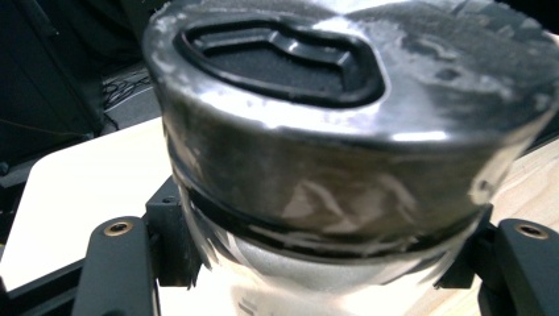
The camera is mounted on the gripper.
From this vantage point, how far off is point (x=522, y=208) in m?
Looks like 0.241 m.
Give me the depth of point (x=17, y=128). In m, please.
Close to 1.254 m.
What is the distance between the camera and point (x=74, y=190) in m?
Approximately 0.341 m.
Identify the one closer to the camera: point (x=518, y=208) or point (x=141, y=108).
Point (x=518, y=208) is nearer the lens.
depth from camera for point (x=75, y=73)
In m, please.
Approximately 1.338 m.
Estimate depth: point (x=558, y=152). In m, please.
Close to 0.260 m.
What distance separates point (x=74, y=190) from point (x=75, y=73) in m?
About 1.303 m, straight-line.
